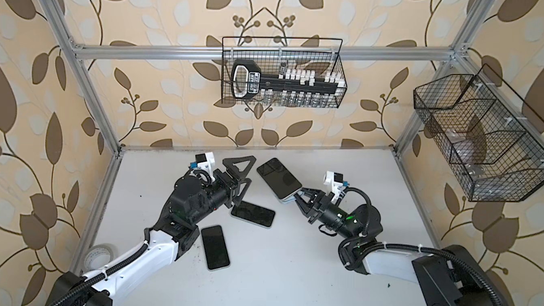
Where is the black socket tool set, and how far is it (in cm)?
(288, 87), 85.0 cm
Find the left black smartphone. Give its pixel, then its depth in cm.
(216, 251), 93.1 cm
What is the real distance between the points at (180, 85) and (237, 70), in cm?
29.6
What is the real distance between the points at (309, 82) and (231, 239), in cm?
53.7
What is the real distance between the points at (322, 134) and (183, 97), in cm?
57.0
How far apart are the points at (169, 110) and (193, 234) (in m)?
0.644
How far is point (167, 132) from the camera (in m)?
1.200
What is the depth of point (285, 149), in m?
1.238
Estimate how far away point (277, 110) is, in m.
1.125
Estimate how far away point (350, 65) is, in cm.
98.0
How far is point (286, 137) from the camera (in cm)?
122.6
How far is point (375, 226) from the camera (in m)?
0.652
